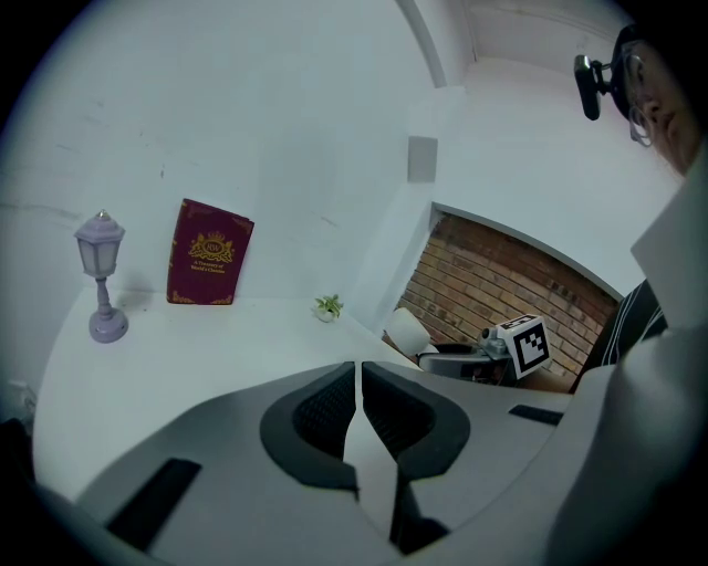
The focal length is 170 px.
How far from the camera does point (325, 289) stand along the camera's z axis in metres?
0.691

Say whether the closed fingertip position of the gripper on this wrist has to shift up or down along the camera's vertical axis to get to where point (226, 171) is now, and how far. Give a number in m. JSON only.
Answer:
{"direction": "up", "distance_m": 0.290}

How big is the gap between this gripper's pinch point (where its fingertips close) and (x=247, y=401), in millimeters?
78

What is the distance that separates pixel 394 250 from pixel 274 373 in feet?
2.316

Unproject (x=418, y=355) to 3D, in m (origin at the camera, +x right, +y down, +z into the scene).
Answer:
(0.093, 0.107, 0.223)

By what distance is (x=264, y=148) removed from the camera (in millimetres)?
300

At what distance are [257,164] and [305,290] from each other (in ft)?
1.419

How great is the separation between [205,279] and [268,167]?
0.299m

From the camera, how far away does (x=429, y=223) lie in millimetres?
855

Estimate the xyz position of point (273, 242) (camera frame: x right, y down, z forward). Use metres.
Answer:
(-0.228, -0.111, 0.438)

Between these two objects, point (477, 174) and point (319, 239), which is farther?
point (477, 174)

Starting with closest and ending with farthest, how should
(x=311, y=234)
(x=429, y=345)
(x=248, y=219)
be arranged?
1. (x=429, y=345)
2. (x=248, y=219)
3. (x=311, y=234)

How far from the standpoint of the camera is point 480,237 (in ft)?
2.450

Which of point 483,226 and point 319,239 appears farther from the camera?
point 483,226

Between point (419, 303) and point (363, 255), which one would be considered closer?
point (363, 255)

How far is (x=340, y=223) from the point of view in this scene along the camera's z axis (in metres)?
0.592

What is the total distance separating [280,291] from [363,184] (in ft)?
1.624

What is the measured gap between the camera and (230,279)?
34.7 centimetres

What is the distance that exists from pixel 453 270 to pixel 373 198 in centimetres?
55.5

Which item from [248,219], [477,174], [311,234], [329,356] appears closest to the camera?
[248,219]

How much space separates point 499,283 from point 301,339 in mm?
916

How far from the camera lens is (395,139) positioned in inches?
22.91

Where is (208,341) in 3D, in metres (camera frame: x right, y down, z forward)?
(-0.275, 0.112, 0.245)

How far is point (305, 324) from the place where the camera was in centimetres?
47.3

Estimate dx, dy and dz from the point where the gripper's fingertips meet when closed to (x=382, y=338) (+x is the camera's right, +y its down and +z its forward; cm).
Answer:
(16.3, 30.3, 89.2)

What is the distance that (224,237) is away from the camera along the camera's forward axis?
0.298 meters

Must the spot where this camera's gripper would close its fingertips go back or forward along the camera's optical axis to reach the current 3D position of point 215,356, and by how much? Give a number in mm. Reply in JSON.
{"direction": "forward", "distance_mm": 117}
